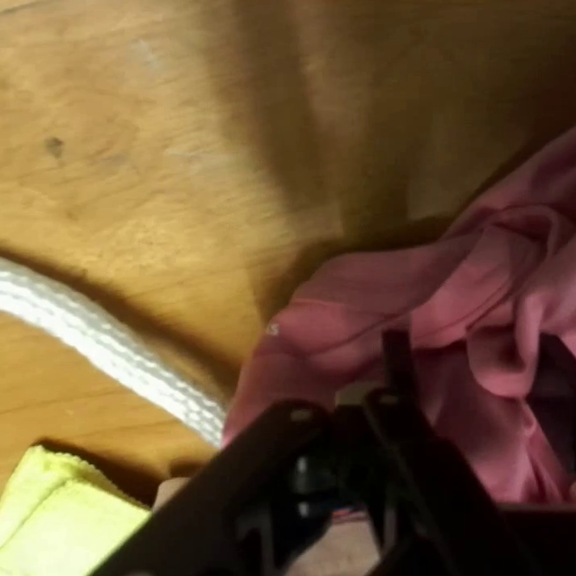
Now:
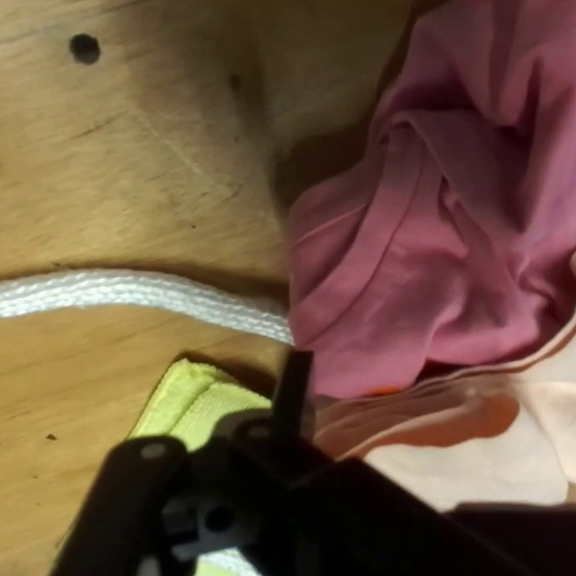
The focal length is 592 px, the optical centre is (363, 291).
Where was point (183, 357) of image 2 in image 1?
[40, 444]
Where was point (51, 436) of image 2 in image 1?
out of view
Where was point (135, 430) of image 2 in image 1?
out of view
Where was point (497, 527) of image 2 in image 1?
on the gripper
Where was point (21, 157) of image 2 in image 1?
out of view
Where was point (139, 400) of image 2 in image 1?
out of view
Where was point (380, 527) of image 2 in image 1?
on the gripper
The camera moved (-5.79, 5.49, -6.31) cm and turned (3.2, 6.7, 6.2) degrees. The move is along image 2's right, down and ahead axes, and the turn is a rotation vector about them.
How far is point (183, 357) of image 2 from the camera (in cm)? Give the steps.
Match in image 1: (40, 444)
Lens distortion: small
With the camera's turn undone = (40, 444) rotated by (-3.2, -6.7, -6.2) degrees = (-41, 534)
Shift in x = -41 - 183 = -224 px
Pixels from centre = -41 - 363 = -404 px
Depth = (focal length × move right - pixels from centre × move ahead) / shift = (592 × (-5.79) - (-404) × (-6.31)) / (-224) = (-3427.68 - 2549.24) / (-224) = -5976.92 / (-224) = 26.7 cm
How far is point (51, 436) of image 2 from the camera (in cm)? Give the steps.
Match in image 1: out of view, so can't triangulate
Estimated depth ≈ 27.8 cm
